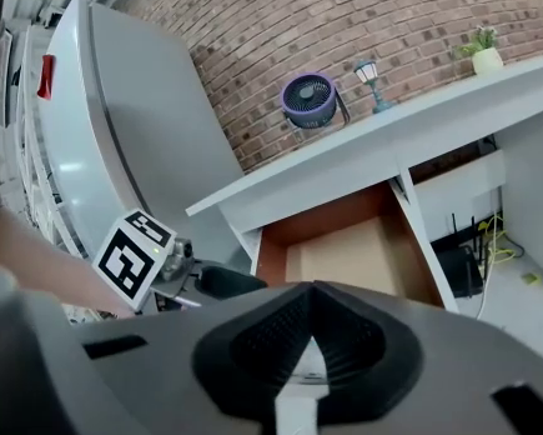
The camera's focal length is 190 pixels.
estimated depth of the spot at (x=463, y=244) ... 61.5 centimetres.
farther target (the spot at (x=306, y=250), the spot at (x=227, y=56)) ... The spot at (x=227, y=56).
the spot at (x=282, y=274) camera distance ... 42.0 centimetres.
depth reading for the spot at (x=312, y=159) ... 25.3 centimetres.
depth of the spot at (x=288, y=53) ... 60.7 centimetres.
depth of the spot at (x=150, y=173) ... 45.6 centimetres.
